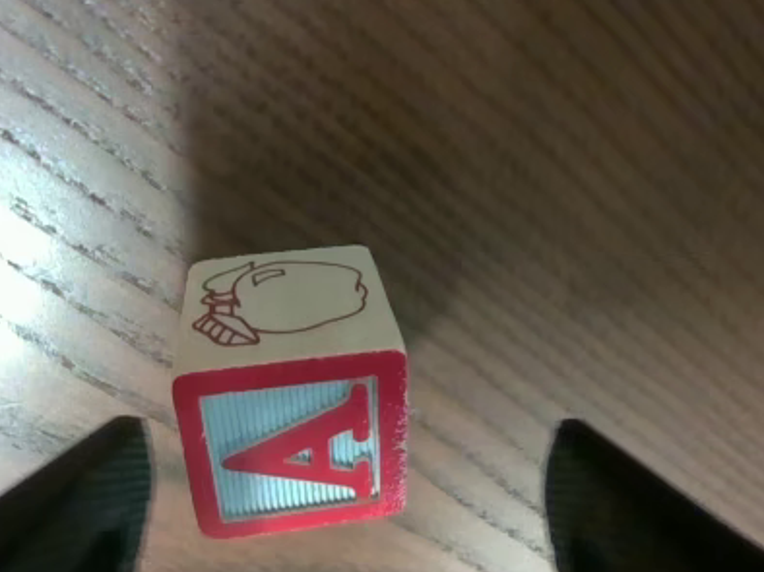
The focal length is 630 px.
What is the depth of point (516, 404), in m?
0.126
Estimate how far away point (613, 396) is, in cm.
12.9
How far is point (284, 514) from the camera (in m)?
0.089
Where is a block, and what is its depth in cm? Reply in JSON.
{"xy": [287, 348], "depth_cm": 8.1}
